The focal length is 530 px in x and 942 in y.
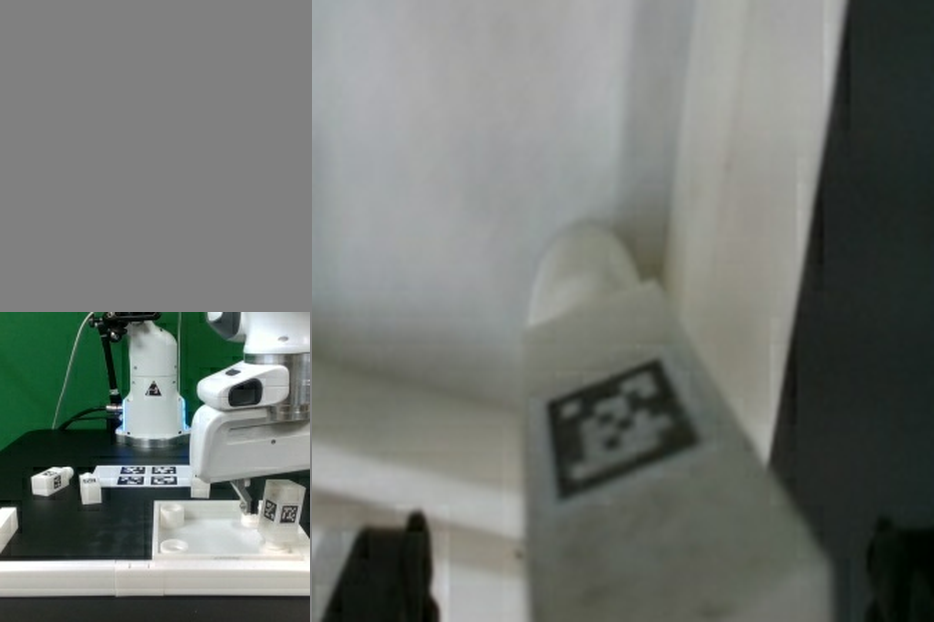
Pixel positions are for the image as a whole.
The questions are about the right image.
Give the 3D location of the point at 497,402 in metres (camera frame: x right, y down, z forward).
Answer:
(-0.035, 0.014, 0.148)

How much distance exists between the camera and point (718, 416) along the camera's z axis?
7.0 centimetres

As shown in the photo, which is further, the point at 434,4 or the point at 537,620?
the point at 434,4

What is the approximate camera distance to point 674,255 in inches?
5.15

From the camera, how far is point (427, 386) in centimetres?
14.5

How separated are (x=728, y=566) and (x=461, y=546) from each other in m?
0.084

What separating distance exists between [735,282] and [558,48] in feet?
0.181

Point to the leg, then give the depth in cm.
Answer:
(631, 453), 7.9 cm

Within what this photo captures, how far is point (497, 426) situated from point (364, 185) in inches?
1.94

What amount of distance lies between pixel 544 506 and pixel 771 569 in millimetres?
32

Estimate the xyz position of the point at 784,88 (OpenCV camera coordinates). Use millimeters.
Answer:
(35, -27, 113)

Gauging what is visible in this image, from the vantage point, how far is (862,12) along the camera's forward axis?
0.457 ft

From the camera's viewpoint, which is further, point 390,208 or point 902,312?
point 902,312

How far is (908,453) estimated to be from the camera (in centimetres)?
16.6

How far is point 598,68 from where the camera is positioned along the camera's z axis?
0.134 meters

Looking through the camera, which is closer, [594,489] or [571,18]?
[594,489]

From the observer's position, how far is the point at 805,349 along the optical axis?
0.513 ft

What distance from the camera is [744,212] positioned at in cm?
11.8
